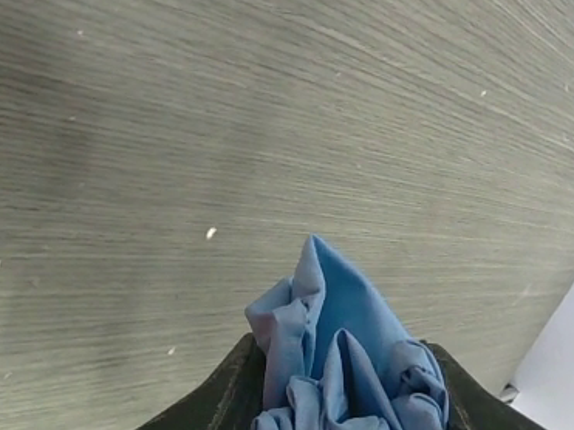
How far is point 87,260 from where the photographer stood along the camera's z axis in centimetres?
22.6

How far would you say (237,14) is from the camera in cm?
21.4

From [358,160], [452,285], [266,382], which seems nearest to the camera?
[266,382]

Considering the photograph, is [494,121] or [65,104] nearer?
[65,104]

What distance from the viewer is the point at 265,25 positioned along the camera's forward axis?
223 millimetres

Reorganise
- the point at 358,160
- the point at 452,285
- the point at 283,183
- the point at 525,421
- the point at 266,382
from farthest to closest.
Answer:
the point at 452,285 > the point at 358,160 > the point at 283,183 > the point at 266,382 > the point at 525,421

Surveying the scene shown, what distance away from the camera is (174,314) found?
0.876ft

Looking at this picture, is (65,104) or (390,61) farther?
(390,61)

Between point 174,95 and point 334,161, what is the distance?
3.59 inches

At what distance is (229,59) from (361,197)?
0.11 m

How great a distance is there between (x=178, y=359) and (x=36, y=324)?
0.08 m

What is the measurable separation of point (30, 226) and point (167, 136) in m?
0.05

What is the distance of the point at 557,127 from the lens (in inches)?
16.08

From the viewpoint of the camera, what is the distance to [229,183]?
250 mm

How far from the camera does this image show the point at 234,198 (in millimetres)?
255

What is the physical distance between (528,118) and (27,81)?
29.5 centimetres

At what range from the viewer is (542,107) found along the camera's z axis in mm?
380

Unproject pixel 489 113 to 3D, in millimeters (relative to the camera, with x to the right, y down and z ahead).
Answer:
(116, -58, 344)

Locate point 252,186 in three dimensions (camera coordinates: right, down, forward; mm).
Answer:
(-13, -11, 258)

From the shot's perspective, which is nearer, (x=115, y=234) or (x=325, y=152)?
(x=115, y=234)

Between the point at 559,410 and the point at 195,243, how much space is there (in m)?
0.59

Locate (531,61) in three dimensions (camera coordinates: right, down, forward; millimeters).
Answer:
(140, -88, 343)

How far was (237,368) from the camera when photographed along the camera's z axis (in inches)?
4.68
